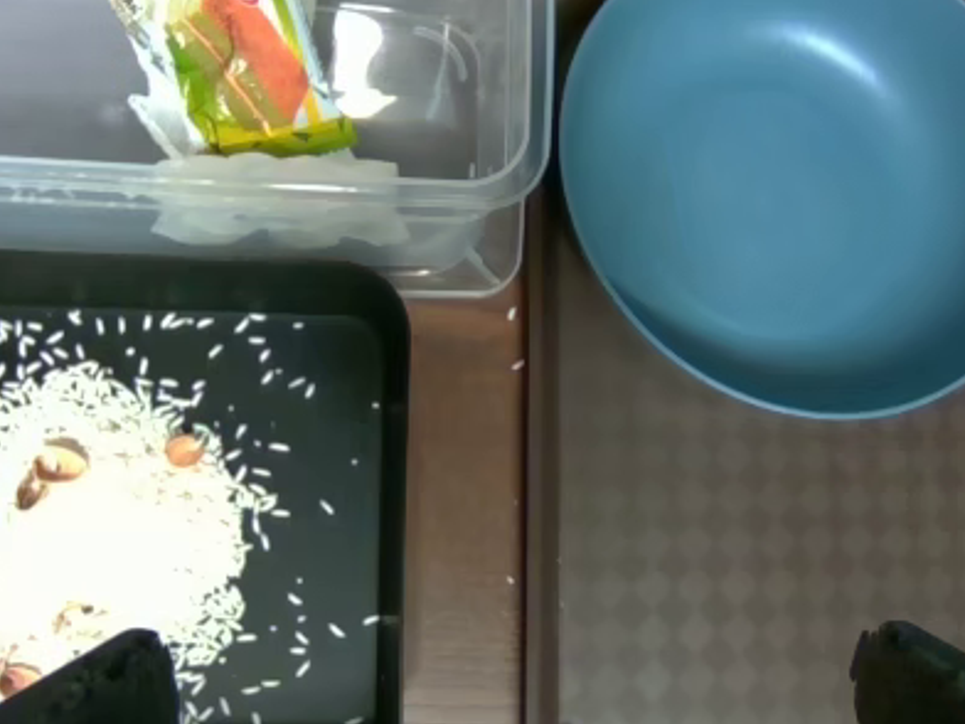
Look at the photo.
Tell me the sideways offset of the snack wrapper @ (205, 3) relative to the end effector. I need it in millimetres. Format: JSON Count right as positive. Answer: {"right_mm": -97}
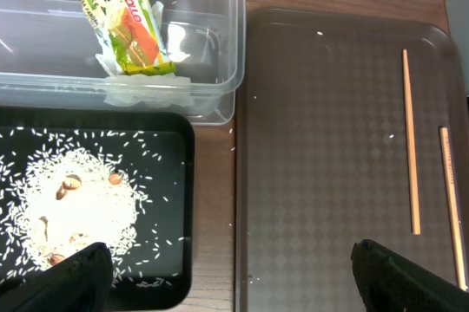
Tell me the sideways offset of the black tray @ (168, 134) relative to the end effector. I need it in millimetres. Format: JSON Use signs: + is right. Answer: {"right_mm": -71}
